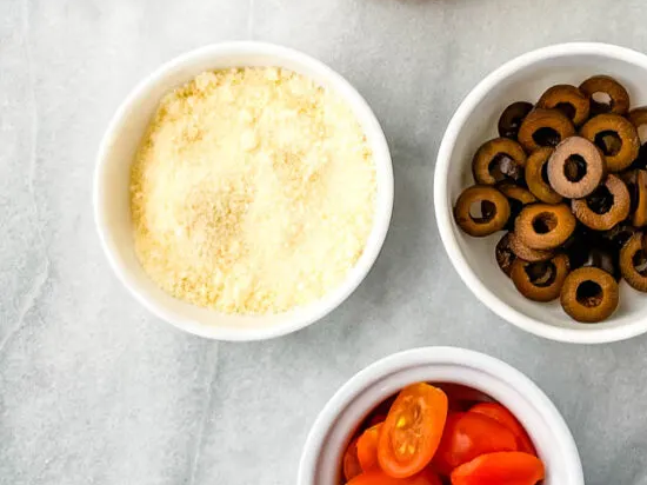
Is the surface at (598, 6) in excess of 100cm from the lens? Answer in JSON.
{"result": false}
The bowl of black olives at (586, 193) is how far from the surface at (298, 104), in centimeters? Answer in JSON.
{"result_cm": 9}
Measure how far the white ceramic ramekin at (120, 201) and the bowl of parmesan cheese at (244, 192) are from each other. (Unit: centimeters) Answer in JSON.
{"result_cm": 4}
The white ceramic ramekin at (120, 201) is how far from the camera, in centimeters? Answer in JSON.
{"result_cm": 53}
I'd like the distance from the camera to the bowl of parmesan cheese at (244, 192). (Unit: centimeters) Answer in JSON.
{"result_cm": 53}
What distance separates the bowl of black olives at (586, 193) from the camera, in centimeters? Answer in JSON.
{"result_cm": 51}
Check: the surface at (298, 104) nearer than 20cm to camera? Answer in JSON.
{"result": false}
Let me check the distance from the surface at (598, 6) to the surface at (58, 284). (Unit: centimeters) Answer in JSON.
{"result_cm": 19}
